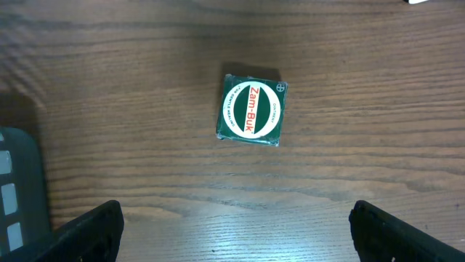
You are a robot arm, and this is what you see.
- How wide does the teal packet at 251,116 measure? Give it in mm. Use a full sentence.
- Side to side, the width of the teal packet at 251,116 is about 61 mm.
